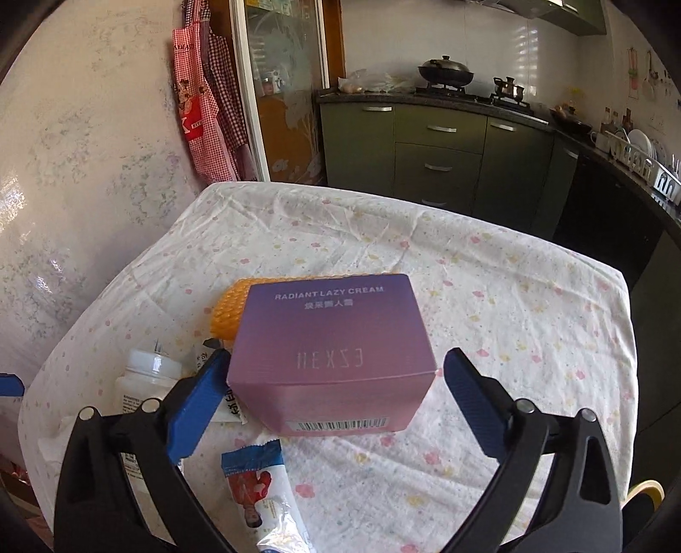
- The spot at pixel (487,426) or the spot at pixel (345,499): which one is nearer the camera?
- The spot at pixel (487,426)
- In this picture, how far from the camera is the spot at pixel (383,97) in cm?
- 104.5 cm
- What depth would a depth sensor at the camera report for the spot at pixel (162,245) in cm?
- 30.6 cm
